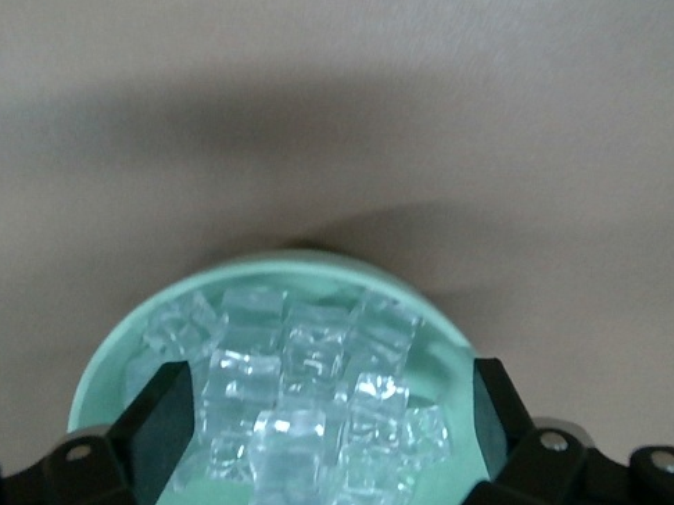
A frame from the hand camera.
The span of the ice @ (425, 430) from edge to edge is 0.017 m.
